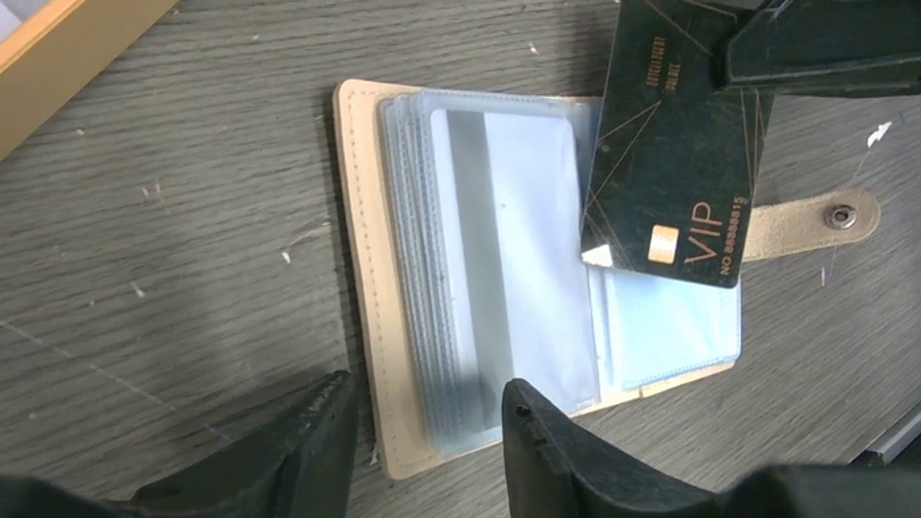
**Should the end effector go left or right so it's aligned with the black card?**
right

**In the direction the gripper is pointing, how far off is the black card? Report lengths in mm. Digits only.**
71

